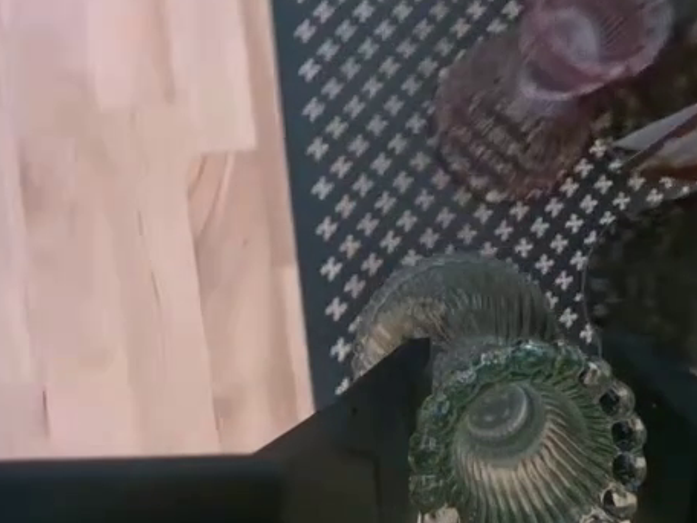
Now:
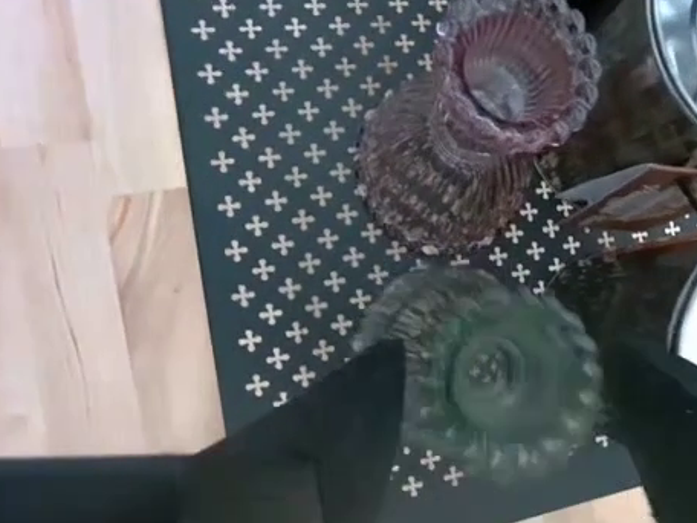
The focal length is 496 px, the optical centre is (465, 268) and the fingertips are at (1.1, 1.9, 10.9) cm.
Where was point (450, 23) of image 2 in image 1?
out of view
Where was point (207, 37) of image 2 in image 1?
[302, 1]
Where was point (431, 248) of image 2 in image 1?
[495, 195]
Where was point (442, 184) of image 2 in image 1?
[508, 135]
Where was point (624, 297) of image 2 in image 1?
[670, 244]
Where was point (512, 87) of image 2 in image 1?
[588, 34]
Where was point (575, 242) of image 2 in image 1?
[626, 197]
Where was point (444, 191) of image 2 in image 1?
[512, 138]
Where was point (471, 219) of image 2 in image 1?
[533, 168]
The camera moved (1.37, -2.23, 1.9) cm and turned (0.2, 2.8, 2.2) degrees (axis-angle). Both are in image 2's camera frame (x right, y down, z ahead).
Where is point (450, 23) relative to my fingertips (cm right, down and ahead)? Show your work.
In image 1: out of view, so can't triangulate
Depth ~ 10.8 cm
Right of the camera = (x - centre x) * depth / focal length = (450 - 465) * 10.8 / 496 = -0.3 cm
Down from the camera = (y - centre y) * depth / focal length = (23 - 268) * 10.8 / 496 = -5.3 cm
Offset = (right, down, depth) - fingertips = (-0.3, -5.3, 10.8) - (1.1, 1.9, 10.9) = (-1.4, -7.2, -0.1) cm
Between the fingers? no
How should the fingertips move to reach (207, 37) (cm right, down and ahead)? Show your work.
In image 1: (302, 1)
Lens distortion: small
With the camera's turn undone = (302, 1) rotated by (-0.2, -2.8, -2.2) degrees = (265, 5)
Parallax in x = 265 - 207 = 58 px
Pixels from centre = 265 - 465 = -200 px
Depth = (focal length * move right - pixels from centre * move ahead) / parallax = (496 * 1.37 - (-200) * 1.9) / 58 = (679.52 - (-380)) / 58 = 1059.52 / 58 = 18.3 cm
Right of the camera ~ -9.7 cm
Down from the camera ~ -8.6 cm
Offset = (right, down, depth) - fingertips = (-9.7, -8.6, 18.3) - (1.1, 1.9, 10.9) = (-10.8, -10.5, 7.4) cm
Between the fingers? no
